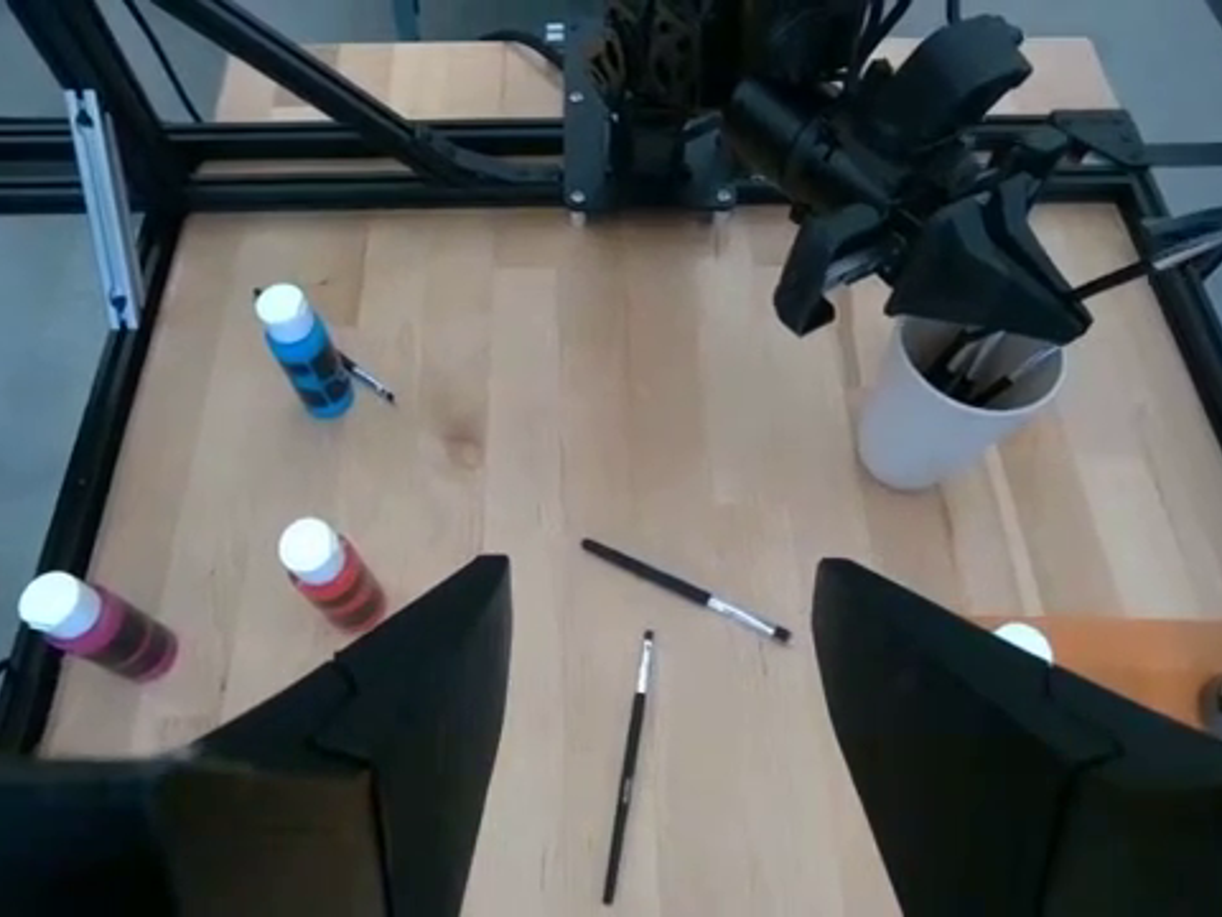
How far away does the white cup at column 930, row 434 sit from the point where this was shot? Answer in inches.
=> That's 17.5 inches.
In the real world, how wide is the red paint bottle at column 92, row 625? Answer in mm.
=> 33 millimeters or so.
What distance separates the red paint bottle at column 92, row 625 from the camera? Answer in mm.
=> 391 millimeters from the camera.
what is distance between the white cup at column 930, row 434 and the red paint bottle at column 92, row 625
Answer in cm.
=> approx 43.3 centimeters
